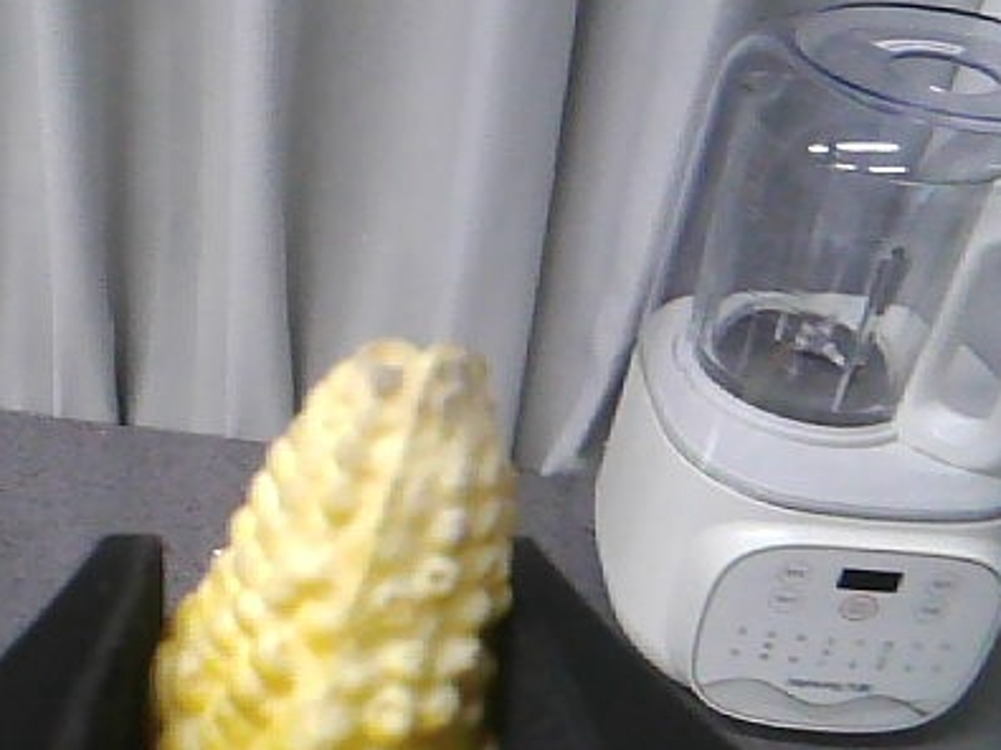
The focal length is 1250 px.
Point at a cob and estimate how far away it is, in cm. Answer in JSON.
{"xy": [325, 748], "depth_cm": 8.0}
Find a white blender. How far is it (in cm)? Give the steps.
Pixel: (898, 247)
Edge pixels: (751, 721), (970, 14)
Apparent size = sqrt((970 - 751)^2 + (721 - 14)^2) = 740 px
Actual size: about 38.2 cm
Distance from the camera = focal length * actual size / apparent size = 1250 * 38.2 / 740 = 64.5 cm
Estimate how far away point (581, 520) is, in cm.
83.4
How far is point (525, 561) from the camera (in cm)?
10.5
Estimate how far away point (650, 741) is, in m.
0.08
